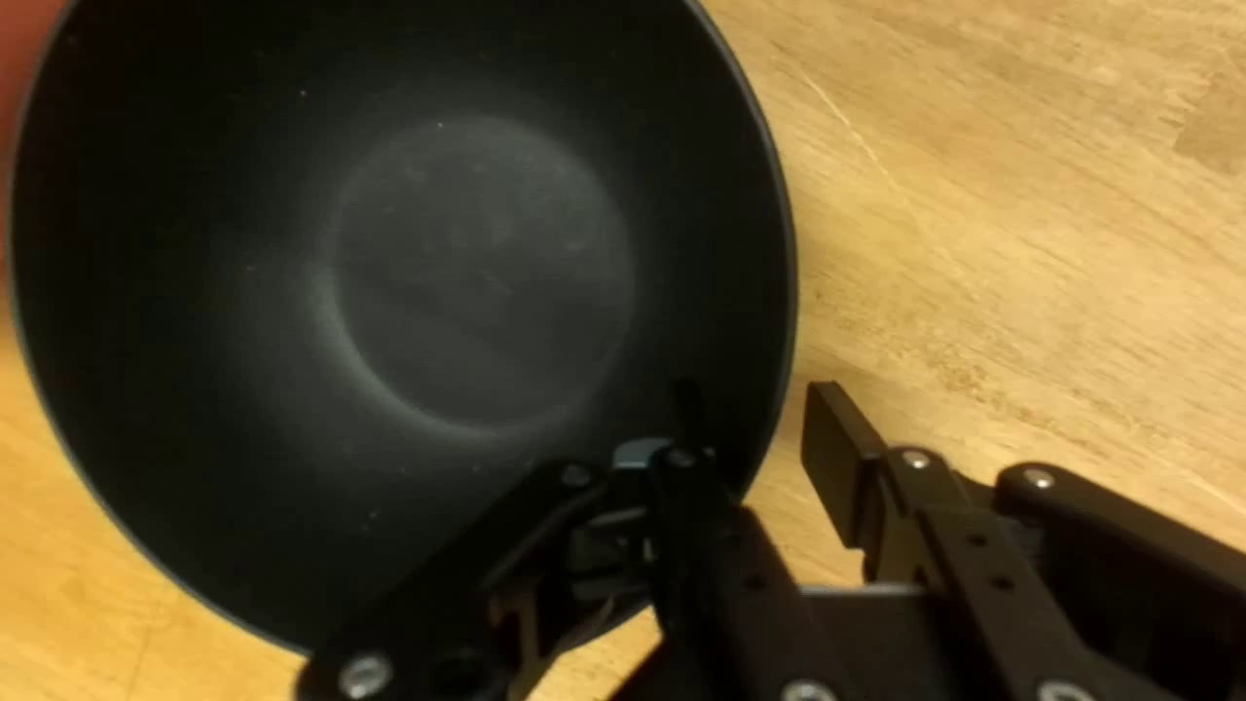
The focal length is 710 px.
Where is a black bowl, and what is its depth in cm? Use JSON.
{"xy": [477, 273], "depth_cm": 21.0}
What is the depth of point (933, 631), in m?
0.089
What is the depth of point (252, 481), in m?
0.192
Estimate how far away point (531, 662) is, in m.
0.104
